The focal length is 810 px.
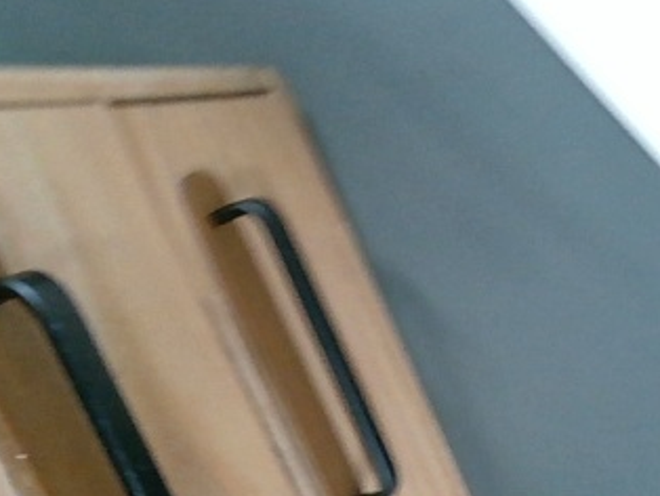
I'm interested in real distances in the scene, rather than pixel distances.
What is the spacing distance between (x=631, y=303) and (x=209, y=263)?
0.237m

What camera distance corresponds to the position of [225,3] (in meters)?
0.534

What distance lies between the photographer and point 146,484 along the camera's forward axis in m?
0.273

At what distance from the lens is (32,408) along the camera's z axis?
0.915 ft

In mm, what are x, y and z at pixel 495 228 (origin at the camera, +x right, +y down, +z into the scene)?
(99, -11, 481)

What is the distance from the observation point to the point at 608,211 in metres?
0.447

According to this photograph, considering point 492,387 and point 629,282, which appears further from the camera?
point 492,387

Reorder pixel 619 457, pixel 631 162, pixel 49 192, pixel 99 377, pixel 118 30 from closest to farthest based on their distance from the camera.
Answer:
pixel 99 377 < pixel 49 192 < pixel 631 162 < pixel 619 457 < pixel 118 30

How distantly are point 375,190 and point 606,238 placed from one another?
145 mm

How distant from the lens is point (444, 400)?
1.712ft

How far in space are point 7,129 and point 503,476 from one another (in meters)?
0.358

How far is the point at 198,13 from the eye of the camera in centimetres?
54.5

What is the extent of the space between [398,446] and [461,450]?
65 mm

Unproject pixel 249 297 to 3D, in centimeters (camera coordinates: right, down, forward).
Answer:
(-4.0, 2.5, 41.0)

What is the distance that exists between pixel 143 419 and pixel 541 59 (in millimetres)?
285

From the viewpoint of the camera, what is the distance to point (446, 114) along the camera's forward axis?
1.577 feet

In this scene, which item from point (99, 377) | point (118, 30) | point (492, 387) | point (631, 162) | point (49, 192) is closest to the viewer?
point (99, 377)

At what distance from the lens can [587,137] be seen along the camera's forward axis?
0.445 metres

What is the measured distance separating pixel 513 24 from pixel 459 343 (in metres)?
0.193

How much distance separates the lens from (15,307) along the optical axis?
0.291 m

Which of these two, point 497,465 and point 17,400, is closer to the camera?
point 17,400

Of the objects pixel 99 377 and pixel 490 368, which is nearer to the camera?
pixel 99 377

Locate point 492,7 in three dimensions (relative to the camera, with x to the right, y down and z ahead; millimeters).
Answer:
(91, -132, 455)
